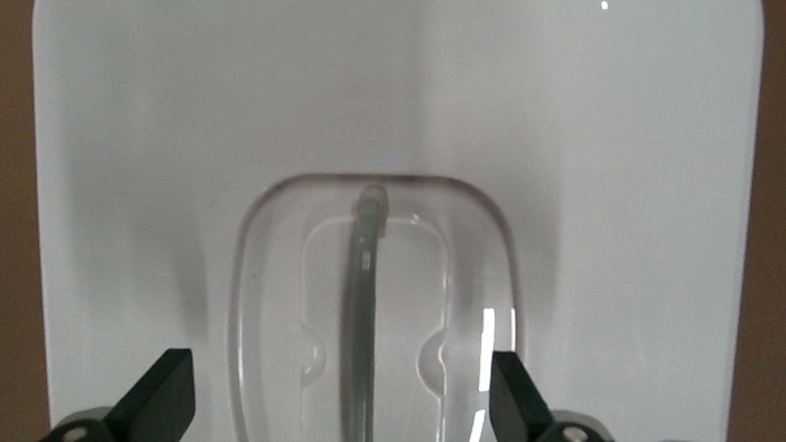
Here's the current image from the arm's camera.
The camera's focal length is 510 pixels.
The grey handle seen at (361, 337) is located 1.4 cm from the end effector's fingertips.
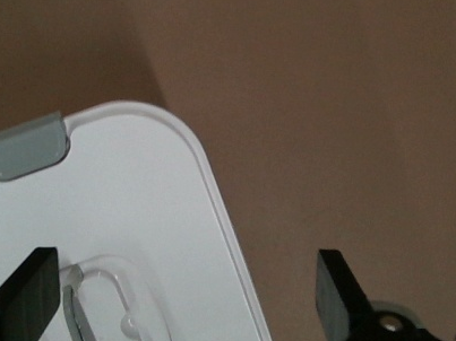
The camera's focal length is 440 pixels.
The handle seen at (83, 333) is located 20.8 cm from the end effector's fingertips.
